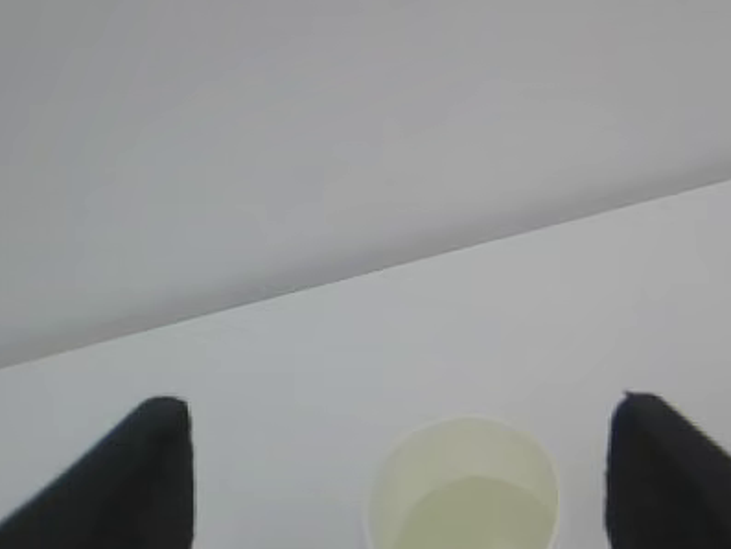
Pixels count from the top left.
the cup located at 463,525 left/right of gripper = right
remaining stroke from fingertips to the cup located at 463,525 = 18 cm
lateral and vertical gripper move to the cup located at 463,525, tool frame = right: 3 cm, down: 15 cm
